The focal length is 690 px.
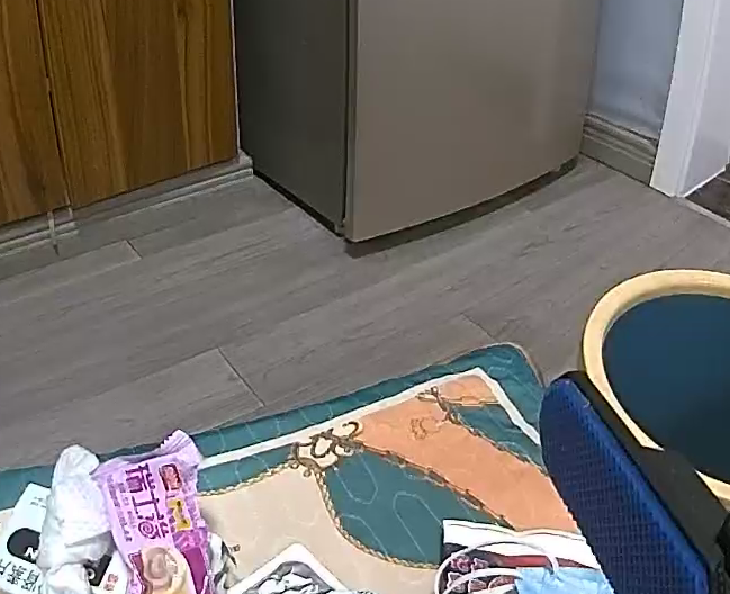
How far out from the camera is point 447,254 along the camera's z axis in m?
1.05

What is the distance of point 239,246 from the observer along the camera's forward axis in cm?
103.8

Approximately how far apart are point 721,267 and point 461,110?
51.5 cm

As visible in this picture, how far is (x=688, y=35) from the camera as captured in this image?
1.08 meters

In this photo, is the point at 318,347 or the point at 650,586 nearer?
the point at 650,586

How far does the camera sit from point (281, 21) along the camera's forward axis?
93.1 cm

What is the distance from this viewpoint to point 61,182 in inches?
36.11

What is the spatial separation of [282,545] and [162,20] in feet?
2.51

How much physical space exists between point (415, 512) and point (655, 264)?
0.80 meters

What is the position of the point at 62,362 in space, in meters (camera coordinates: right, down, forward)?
(-0.373, 0.090, 0.807)

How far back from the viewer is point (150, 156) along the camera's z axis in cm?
98.9

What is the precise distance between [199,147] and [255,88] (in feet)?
0.44

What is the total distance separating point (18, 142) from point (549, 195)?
35.09 inches

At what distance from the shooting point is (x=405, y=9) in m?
0.84

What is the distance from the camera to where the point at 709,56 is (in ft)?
3.51

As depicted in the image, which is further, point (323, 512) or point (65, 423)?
point (65, 423)

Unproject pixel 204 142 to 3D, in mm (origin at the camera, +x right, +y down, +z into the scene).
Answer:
(-249, -239, 1038)

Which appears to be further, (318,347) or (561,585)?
(318,347)

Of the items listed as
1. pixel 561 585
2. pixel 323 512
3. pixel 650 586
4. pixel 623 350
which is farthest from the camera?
pixel 623 350

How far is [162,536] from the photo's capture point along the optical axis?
322 mm

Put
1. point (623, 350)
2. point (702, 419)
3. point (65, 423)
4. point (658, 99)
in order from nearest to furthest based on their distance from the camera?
point (623, 350) → point (702, 419) → point (65, 423) → point (658, 99)

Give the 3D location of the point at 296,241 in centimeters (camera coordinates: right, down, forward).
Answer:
(-10.5, -8.5, 105.9)

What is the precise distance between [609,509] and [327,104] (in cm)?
88.6
